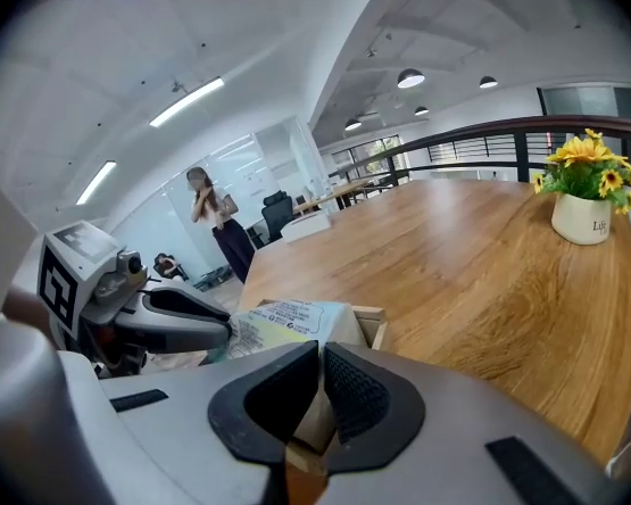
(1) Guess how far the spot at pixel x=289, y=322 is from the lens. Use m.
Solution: 0.129 meters
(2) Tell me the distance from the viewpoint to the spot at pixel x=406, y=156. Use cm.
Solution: 528.4 centimeters
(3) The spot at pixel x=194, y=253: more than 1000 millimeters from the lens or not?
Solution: yes
